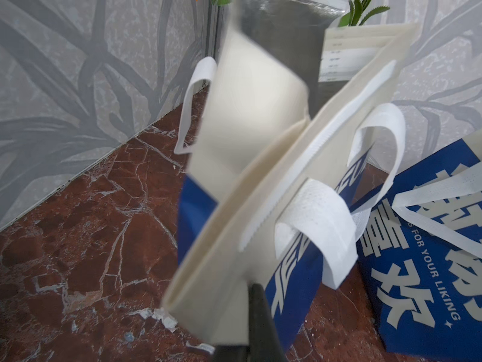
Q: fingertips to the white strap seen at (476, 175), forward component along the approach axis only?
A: 12.8 cm
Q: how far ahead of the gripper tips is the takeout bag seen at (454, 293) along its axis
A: 7.7 cm
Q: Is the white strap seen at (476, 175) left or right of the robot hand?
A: right
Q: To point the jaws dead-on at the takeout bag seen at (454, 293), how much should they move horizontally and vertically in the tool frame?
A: 21.6 cm right, 10.7 cm down
